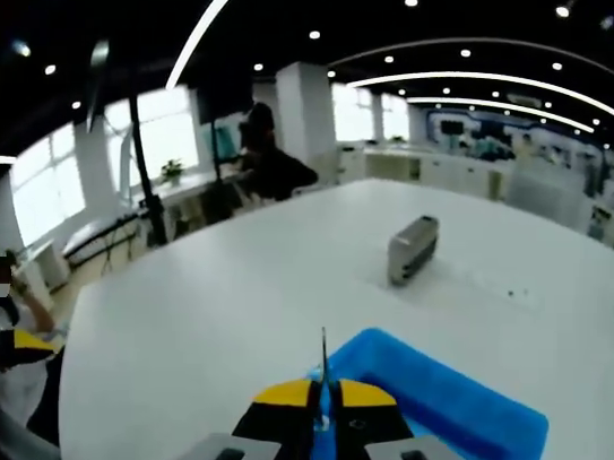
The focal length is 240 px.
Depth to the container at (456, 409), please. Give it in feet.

0.4

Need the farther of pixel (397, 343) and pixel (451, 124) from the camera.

pixel (451, 124)

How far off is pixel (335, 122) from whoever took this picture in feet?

12.5

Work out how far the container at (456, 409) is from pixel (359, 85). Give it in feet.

18.7

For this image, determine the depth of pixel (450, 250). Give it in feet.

1.3

